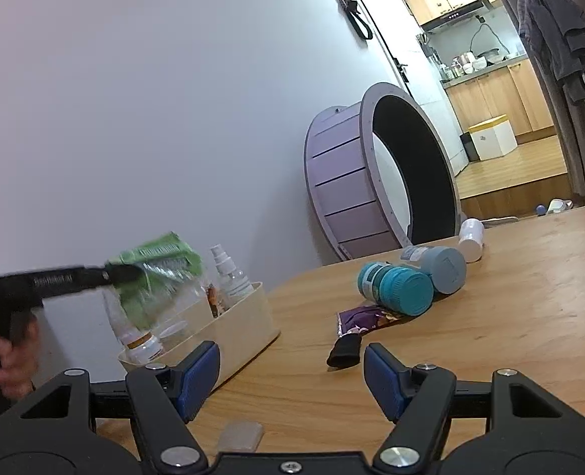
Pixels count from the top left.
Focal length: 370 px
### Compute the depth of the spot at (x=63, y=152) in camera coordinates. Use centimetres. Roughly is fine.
89 cm

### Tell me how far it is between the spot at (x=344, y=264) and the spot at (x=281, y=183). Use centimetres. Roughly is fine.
84 cm

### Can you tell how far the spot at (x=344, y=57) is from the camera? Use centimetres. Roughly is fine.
200 cm

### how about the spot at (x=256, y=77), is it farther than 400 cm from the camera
no

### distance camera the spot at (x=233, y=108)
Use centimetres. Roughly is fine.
135 cm

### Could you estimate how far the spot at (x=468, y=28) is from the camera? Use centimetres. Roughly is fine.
315 cm

